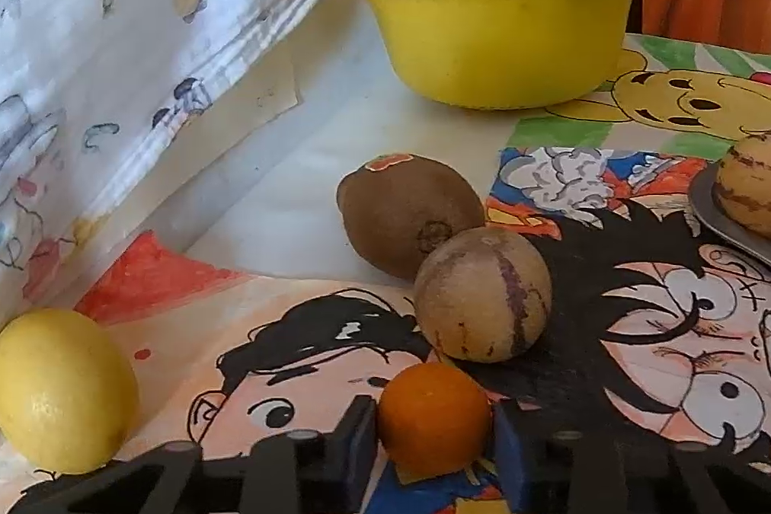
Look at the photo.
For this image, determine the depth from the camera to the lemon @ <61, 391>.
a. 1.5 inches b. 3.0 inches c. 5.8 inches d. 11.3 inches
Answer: c
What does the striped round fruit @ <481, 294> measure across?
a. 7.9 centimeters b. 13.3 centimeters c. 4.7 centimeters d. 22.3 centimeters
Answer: c
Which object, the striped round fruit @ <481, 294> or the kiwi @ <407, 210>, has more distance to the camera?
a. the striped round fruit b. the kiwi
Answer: b
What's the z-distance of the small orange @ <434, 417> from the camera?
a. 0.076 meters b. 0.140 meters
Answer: b
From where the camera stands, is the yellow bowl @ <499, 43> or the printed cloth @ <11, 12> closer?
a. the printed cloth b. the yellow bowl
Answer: a
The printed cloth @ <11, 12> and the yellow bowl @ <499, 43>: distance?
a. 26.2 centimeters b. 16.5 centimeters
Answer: a
